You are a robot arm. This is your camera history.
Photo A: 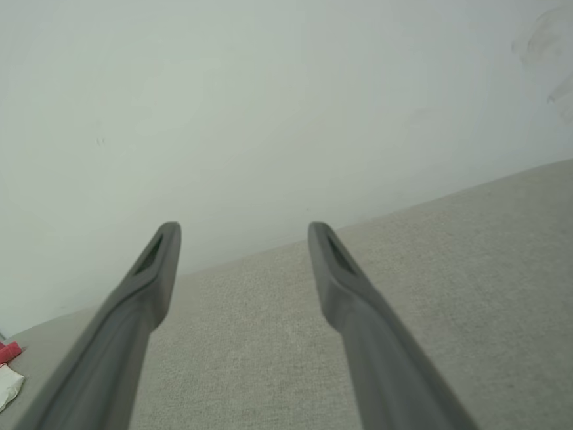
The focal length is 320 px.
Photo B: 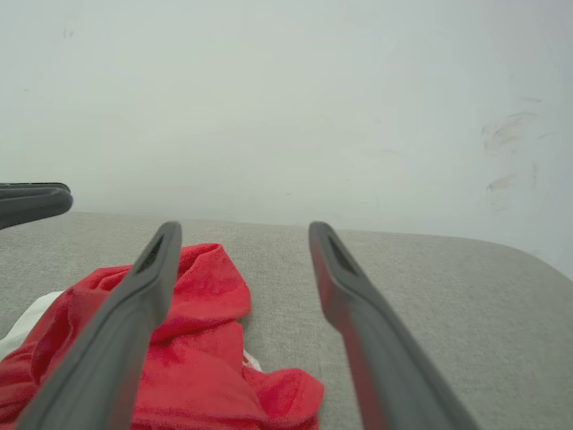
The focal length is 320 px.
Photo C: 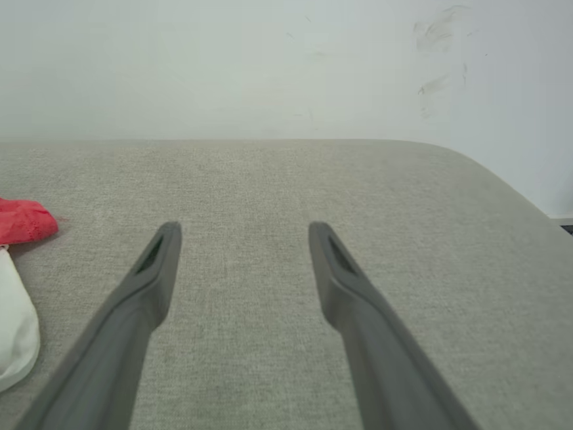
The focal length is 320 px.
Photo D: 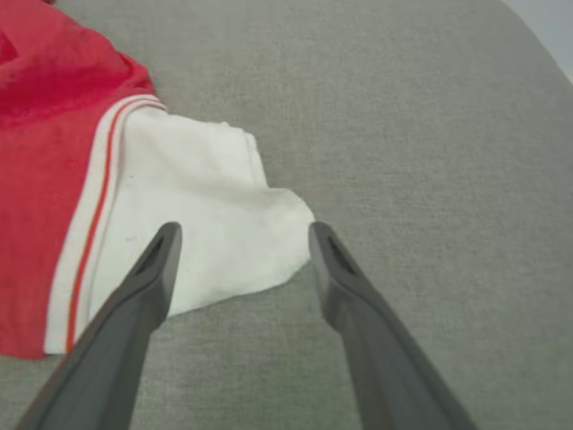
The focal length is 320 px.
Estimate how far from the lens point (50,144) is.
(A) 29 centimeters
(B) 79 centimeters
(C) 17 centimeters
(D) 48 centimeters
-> (C)
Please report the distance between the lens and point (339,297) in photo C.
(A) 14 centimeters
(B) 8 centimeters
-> (B)
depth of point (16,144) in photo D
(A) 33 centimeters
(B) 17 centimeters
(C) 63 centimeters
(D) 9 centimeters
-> (B)
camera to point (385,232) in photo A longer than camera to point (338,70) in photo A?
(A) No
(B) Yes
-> (A)
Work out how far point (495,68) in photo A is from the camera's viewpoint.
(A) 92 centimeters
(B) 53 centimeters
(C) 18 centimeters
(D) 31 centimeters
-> (B)
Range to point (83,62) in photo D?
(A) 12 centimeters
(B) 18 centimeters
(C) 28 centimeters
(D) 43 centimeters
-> (B)
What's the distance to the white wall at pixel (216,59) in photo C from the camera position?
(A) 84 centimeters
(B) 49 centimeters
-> (B)
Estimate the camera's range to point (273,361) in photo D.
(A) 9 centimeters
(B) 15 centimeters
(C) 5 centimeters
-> (B)
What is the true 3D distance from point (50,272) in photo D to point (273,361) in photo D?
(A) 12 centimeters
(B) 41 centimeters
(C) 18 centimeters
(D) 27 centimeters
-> (A)
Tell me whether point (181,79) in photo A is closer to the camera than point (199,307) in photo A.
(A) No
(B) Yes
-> (A)
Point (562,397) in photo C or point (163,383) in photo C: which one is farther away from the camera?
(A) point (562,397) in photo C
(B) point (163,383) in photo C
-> (A)
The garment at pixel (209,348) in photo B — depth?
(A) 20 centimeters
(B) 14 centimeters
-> (A)
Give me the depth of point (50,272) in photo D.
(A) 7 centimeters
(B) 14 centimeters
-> (B)
